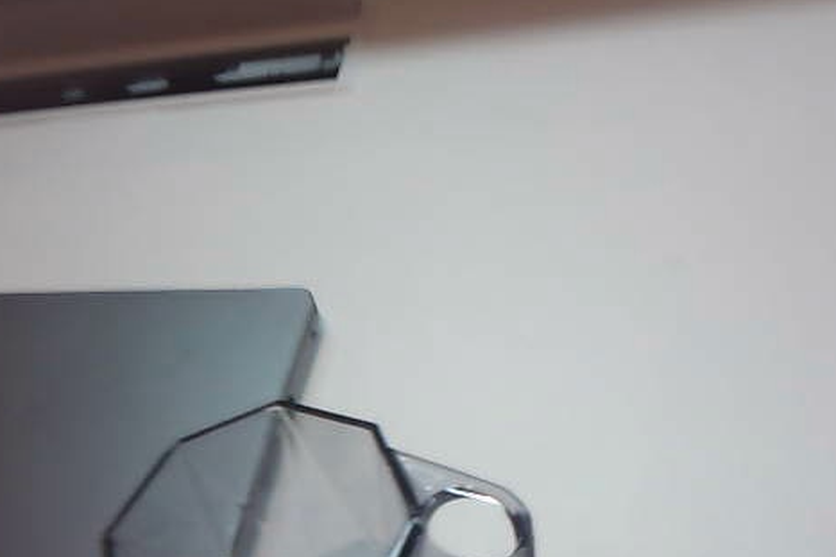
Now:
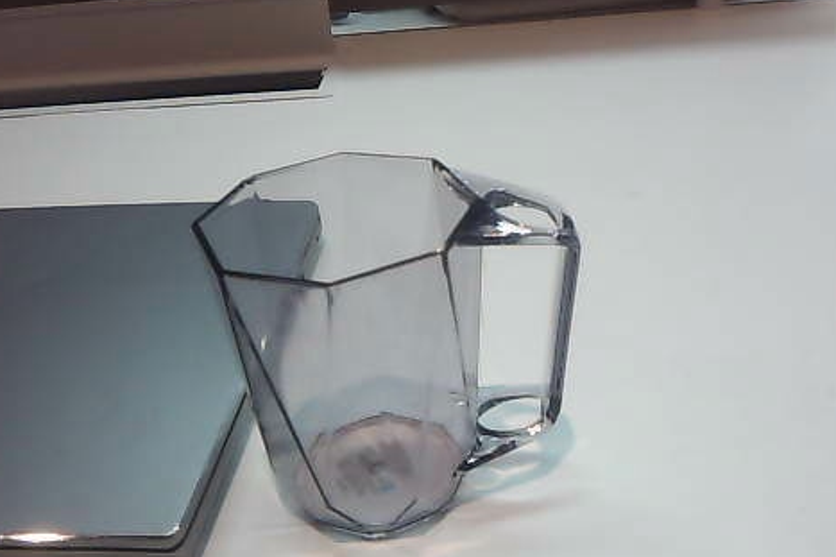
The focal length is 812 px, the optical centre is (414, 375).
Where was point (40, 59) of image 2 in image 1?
[52, 40]
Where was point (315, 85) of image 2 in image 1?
[334, 72]
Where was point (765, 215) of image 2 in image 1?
[828, 300]
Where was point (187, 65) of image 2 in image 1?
[202, 38]
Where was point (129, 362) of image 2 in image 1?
hidden
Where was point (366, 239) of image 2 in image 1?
[319, 476]
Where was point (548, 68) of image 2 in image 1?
[598, 38]
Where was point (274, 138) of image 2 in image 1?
[286, 159]
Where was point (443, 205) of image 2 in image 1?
[385, 497]
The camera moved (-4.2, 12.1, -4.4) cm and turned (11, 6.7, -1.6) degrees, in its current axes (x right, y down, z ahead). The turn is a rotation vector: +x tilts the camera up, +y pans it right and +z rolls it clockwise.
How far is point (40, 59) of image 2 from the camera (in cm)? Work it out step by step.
Same point in image 1: (52, 40)
Lens distortion: small
Without the rotation = (52, 40) rotated by (-11, -6.7, 1.6) degrees = (-35, 186)
Shift in y = 186 - 59 = 127 px
Pixels from centre = 186 - 375 = -189 px
Depth = (focal length * move down - pixels from centre * move ahead) / shift = (812 * 12.1 - (-189) * (-4.4)) / 127 = (9825.2 - 831.6) / 127 = 8993.6 / 127 = 70.8 cm
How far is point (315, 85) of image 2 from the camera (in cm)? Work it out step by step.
Same point in image 1: (334, 72)
Lens distortion: small
Without the rotation = (334, 72) rotated by (-11, -6.7, 1.6) degrees = (249, 233)
Shift in y = 233 - 85 = 148 px
Pixels from centre = 233 - 375 = -142 px
Depth = (focal length * move down - pixels from centre * move ahead) / shift = (812 * 12.1 - (-142) * (-4.4)) / 148 = (9825.2 - 624.8) / 148 = 9200.4 / 148 = 62.2 cm
